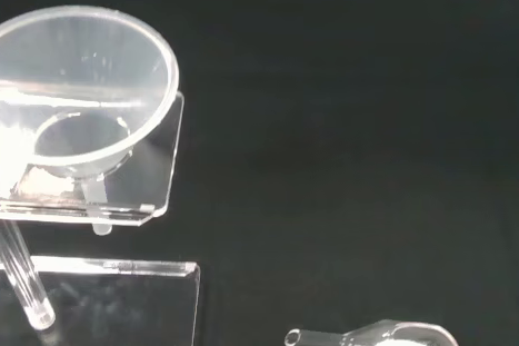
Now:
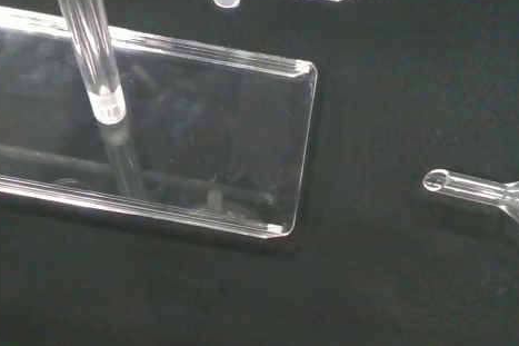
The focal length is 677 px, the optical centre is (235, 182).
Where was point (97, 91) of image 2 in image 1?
[30, 305]
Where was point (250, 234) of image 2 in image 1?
out of view
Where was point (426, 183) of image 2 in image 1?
[286, 341]
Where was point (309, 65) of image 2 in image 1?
[194, 265]
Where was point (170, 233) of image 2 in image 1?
out of view
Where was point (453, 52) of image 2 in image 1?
[302, 242]
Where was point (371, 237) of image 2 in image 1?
out of view
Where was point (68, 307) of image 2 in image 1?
out of view
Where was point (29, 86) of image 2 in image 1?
out of view
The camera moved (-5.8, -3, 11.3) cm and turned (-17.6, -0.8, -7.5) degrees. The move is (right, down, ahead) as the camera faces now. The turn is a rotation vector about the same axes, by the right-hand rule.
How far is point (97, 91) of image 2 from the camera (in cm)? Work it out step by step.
Match in image 1: (30, 305)
Lens distortion: small
Without the rotation = (30, 305) rotated by (17.6, 0.8, 7.5) degrees = (40, 69)
Parallax in x = 40 − 97 = -57 px
Pixels from centre = 40 − 235 = -195 px
Depth = (focal length × move right − pixels from centre × move ahead) / parallax = (677 × (-5.8) − (-195) × 11.3) / (-57) = (-3926.6 − (-2203.5)) / (-57) = -1723.1 / (-57) = 30.2 cm
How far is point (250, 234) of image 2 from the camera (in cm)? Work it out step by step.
Match in image 1: out of view, so can't triangulate
Depth by eye ≈ 32.2 cm
